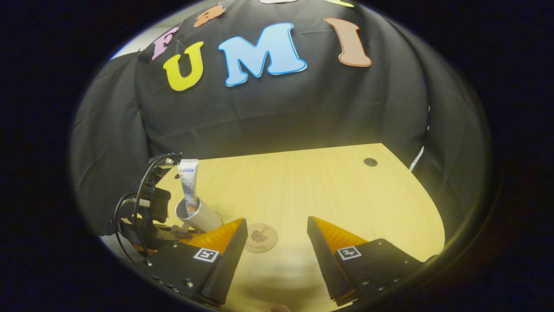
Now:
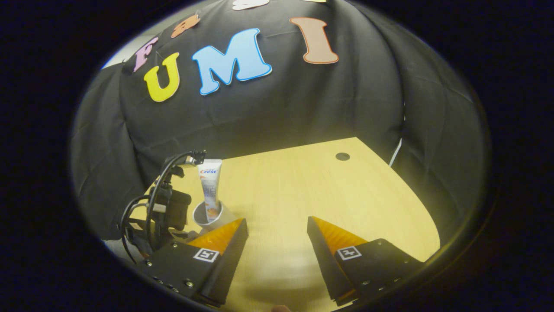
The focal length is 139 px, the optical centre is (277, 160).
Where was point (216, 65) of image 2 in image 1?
[245, 56]
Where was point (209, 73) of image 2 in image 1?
[237, 64]
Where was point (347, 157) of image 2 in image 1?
[372, 161]
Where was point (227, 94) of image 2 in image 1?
[255, 87]
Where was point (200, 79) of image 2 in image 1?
[226, 69]
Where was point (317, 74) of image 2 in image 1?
[351, 76]
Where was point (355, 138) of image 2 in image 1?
[380, 144]
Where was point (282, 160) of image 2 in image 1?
[309, 161]
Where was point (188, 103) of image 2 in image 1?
[211, 94]
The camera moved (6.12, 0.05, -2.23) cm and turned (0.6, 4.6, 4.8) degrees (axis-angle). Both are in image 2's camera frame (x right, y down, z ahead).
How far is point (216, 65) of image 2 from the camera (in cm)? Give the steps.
In image 1: (245, 56)
Lens distortion: too large to triangulate
Depth by eye ≈ 43.5 cm
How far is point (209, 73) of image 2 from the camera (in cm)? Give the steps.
In image 1: (237, 64)
Lens distortion: too large to triangulate
Depth by eye ≈ 46.2 cm
